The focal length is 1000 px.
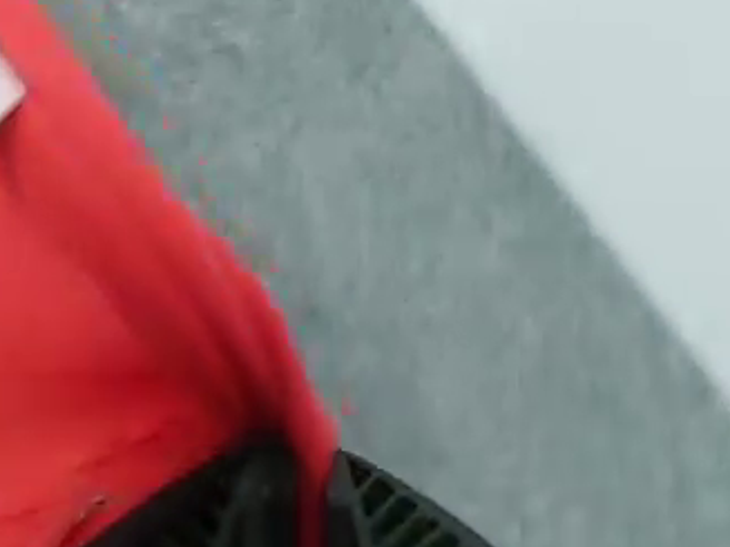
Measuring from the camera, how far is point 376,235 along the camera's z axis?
390mm

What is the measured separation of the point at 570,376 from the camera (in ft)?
1.470

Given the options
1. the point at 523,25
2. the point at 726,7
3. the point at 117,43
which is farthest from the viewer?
the point at 523,25

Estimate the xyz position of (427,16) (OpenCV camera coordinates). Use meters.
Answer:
(0.027, -0.111, 0.433)

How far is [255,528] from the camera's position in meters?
0.117

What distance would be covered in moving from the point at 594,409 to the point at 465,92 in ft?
0.503

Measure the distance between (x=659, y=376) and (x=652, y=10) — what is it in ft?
0.583

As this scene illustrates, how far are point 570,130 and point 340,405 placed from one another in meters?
0.170

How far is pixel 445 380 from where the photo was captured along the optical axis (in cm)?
40.1

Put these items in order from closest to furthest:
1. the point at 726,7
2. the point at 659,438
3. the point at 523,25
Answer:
the point at 726,7 → the point at 523,25 → the point at 659,438

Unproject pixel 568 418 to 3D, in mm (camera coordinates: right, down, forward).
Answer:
(89, 64, 443)

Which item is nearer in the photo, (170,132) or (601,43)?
(170,132)

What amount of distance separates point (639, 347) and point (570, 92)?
127 mm

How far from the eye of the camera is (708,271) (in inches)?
17.89

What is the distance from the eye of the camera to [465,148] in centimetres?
43.2

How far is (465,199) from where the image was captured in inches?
16.79

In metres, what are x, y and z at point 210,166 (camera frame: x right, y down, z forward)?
(-0.053, -0.037, 0.345)

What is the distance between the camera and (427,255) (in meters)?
0.407

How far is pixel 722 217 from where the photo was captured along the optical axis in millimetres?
433

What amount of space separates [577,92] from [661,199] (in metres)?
0.061

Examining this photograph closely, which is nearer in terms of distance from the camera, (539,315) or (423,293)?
(423,293)

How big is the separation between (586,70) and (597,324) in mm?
117

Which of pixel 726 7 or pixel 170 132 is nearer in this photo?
pixel 170 132
